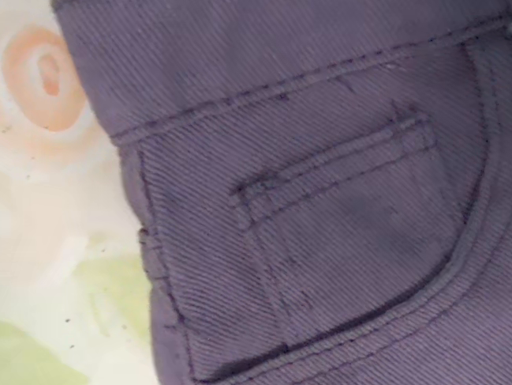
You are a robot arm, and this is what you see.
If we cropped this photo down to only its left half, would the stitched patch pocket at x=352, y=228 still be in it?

no

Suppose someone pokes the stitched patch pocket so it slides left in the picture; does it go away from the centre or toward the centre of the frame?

toward the centre

